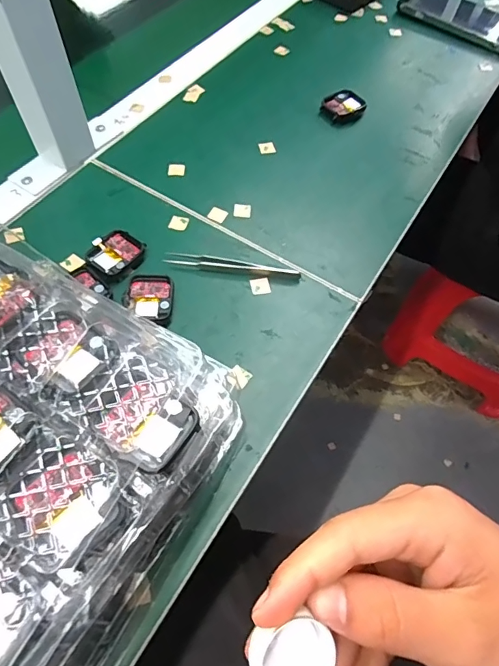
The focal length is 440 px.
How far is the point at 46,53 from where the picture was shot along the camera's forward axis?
346 mm

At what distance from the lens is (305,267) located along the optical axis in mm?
380

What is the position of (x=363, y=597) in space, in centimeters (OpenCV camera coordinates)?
(4.2, 9.8, 16.1)

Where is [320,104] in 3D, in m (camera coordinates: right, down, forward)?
(0.079, -0.254, 0.487)

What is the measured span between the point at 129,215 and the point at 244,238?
11.0 cm

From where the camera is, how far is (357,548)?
0.543 feet

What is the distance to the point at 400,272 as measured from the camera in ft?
4.031

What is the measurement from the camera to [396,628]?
0.507 ft

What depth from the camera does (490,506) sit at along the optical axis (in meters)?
1.000

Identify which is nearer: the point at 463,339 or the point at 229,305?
the point at 229,305

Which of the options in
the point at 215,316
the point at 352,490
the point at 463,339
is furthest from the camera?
the point at 463,339

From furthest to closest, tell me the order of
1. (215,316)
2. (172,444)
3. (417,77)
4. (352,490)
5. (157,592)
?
(352,490) > (417,77) > (215,316) > (157,592) > (172,444)

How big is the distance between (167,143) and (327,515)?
2.659 feet

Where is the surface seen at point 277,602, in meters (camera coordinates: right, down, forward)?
(0.010, 0.099, 0.161)

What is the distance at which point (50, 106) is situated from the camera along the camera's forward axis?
37.1 centimetres

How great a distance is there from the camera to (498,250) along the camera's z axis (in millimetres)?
653

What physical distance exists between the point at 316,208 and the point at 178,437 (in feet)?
0.964

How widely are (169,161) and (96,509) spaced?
1.152 ft

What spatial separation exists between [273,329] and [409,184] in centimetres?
22.2

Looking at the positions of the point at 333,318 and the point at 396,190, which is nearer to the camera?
the point at 333,318

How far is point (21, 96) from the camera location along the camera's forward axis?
368 millimetres

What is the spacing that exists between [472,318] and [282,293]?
1.063 meters
